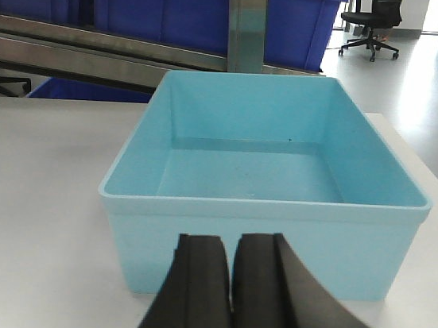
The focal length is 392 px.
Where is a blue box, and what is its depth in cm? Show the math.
Position in the image: (338, 246)
Endpoints: (103, 181), (424, 190)
Apparent size = √((424 - 103)² + (190 - 181)²) = 321 px
True size ≈ 24.1 cm
Depth = focal length · true size / apparent size = 392 · 24.1 / 321 = 29.4 cm
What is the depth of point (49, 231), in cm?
39.6
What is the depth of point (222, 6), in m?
0.710
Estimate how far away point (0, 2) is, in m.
0.702
